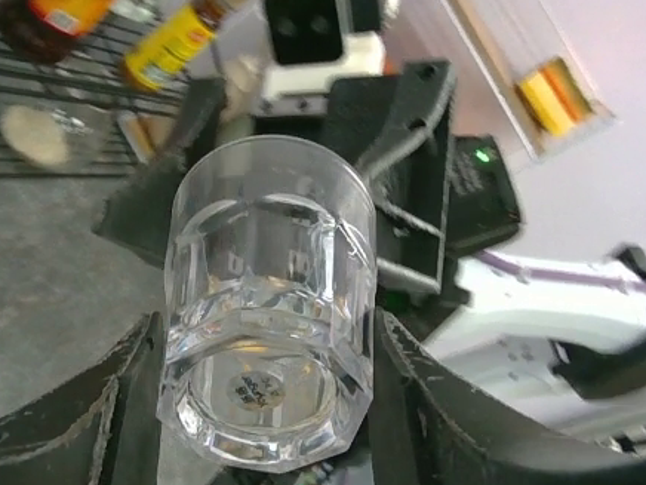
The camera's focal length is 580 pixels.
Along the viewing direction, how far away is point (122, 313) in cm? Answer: 59.6 cm.
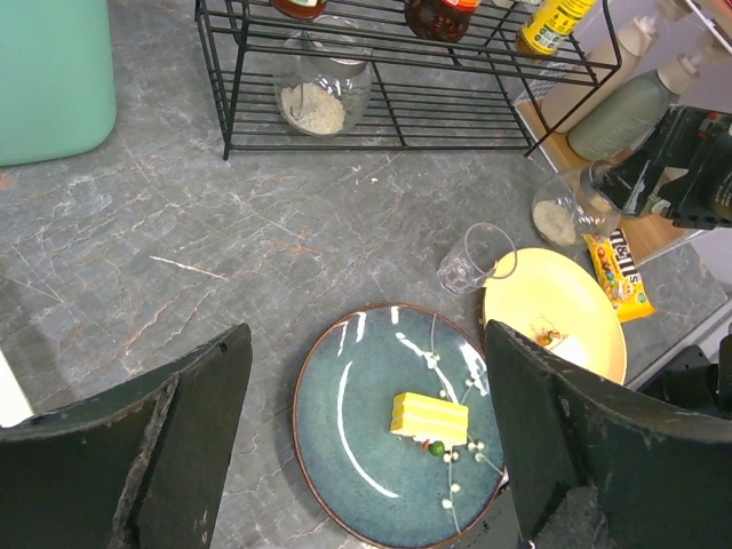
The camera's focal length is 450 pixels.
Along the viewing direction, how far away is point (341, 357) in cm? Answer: 41.1 cm.
